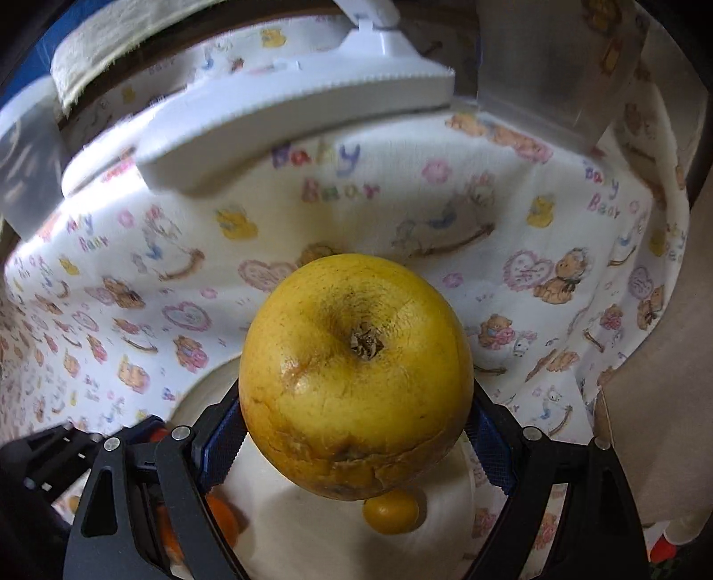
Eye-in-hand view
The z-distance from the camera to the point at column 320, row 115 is 7 cm.
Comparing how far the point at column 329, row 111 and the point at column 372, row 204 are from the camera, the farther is the point at column 372, row 204.
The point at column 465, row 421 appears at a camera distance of 8 cm.
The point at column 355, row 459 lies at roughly 6 cm from the camera.
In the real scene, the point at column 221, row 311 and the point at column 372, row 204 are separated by 11 cm, point to point.
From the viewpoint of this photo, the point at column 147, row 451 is 6 cm away.
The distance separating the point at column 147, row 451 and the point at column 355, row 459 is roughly 6 cm.
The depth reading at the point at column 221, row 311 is 15 cm.
